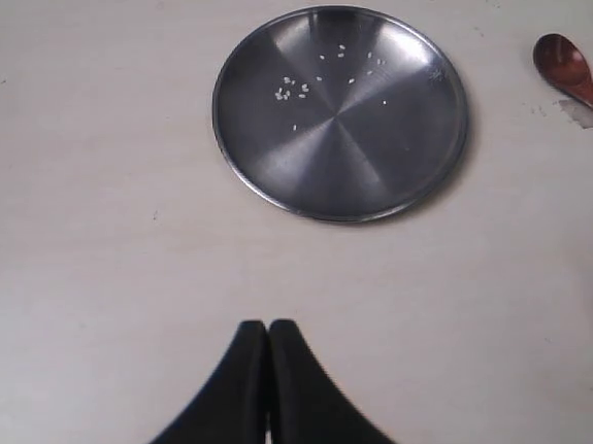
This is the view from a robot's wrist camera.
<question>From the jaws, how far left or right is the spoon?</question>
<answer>right by 24.9 centimeters</answer>
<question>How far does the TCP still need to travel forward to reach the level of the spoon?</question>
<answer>35.1 centimeters</answer>
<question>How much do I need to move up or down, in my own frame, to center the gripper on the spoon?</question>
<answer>up by 4.8 centimeters</answer>
